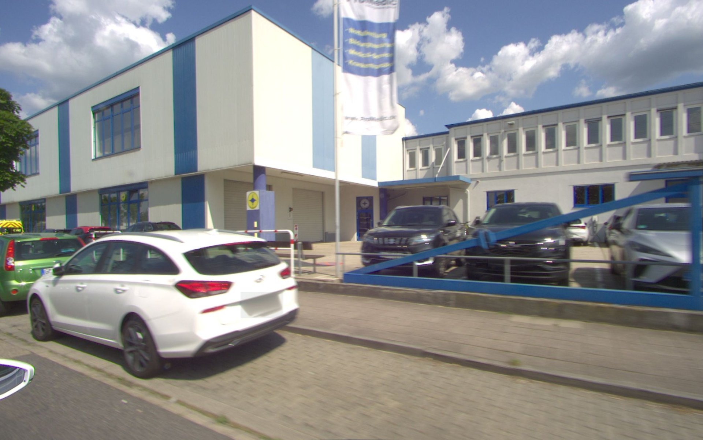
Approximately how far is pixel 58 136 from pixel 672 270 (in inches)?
1402

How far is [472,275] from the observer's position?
698 cm

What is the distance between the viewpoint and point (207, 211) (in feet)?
59.2

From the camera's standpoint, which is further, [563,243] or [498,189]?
[498,189]

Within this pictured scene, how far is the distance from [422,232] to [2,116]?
1156 centimetres

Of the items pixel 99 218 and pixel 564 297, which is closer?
pixel 564 297

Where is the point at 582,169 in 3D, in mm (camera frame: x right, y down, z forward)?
(13262, -3150, 20679)

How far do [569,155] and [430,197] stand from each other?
9464mm

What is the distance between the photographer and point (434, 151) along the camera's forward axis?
89.2 ft

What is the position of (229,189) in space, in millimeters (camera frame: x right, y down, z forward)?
(-6602, -1918, 19434)

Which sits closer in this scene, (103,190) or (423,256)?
(423,256)

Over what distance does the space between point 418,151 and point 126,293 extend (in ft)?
84.8

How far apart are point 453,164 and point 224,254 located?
22.7 meters

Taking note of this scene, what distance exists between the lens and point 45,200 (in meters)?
29.4

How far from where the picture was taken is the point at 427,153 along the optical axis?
1223 inches

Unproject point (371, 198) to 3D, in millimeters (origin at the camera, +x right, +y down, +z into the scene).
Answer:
(1446, -2009, 26813)

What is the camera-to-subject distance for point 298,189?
941 inches

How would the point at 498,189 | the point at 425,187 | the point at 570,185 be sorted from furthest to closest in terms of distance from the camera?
the point at 425,187 → the point at 498,189 → the point at 570,185

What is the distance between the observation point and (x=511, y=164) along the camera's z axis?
74.8ft

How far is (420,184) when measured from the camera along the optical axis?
2502cm

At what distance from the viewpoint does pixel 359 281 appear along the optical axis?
7.04 metres

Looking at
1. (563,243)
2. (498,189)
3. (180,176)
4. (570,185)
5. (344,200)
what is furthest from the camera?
(344,200)

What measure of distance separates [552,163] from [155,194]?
23.4 metres
